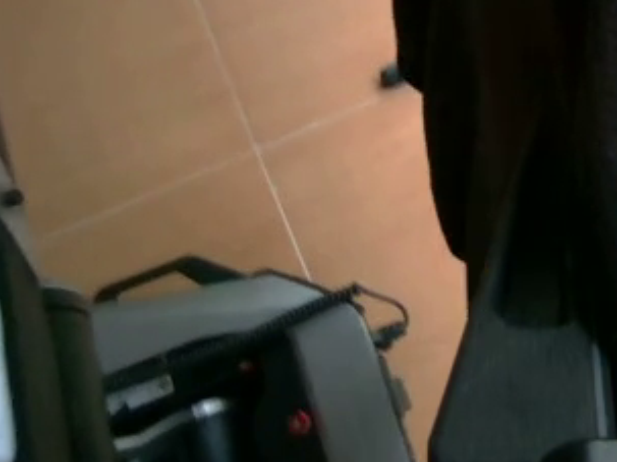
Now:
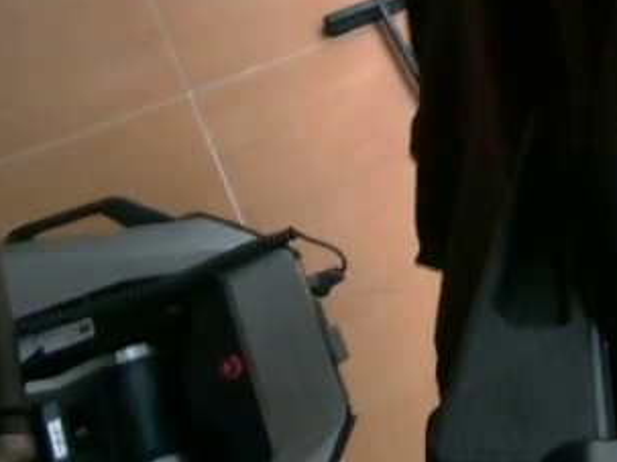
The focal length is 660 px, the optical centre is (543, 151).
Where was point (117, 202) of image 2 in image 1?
[191, 260]
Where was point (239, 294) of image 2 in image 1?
[306, 348]
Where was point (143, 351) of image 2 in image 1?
[218, 405]
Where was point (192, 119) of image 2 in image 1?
[259, 174]
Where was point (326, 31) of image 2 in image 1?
[382, 84]
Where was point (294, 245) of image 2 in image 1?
[357, 300]
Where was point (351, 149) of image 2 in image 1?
[409, 199]
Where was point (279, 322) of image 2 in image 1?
[345, 377]
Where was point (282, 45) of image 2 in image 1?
[341, 99]
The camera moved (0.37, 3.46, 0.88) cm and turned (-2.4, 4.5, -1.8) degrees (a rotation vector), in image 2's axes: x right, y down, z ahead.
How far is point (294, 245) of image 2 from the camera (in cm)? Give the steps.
Same point in image 1: (357, 300)
Lens distortion: small
With the camera's turn undone = (357, 300) rotated by (2.4, -4.5, 1.8) degrees = (297, 268)
Parallax in y = 268 - 245 = 23 px
Pixels from centre = 268 - 151 = 117 px
Depth = (focal length * move down - pixels from centre * move ahead) / parallax = (660 * 3.46 - 117 * 0.88) / 23 = (2283.6 - 102.96) / 23 = 2180.64 / 23 = 94.8 cm
